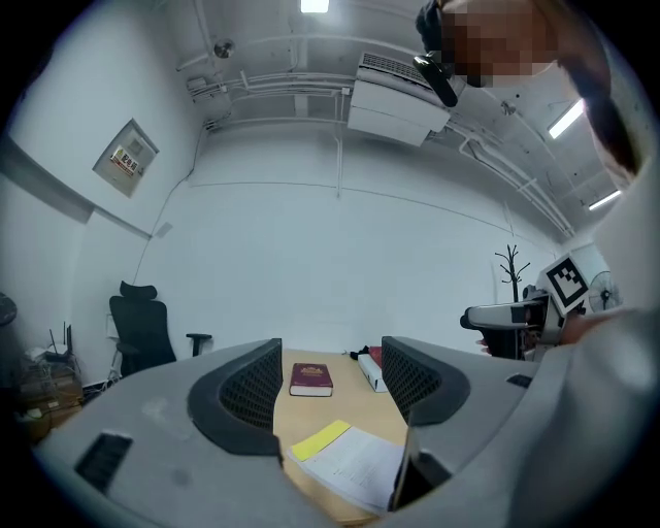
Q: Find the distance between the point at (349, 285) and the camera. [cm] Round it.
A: 113 cm
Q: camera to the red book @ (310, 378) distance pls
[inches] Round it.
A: 21 in
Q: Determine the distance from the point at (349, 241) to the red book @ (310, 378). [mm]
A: 955 mm
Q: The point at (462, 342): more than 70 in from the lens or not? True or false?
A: False
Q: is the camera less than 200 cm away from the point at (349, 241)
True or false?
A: True
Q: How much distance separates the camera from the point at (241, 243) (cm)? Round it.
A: 114 cm
